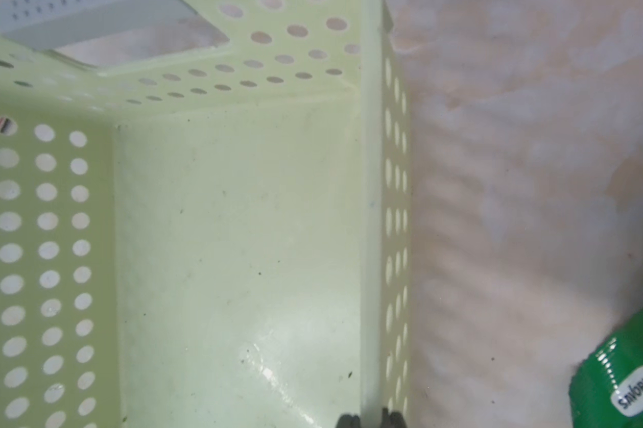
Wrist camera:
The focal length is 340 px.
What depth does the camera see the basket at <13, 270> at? around 178 millimetres
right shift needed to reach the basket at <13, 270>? no
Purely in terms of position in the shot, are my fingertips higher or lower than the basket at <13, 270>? lower
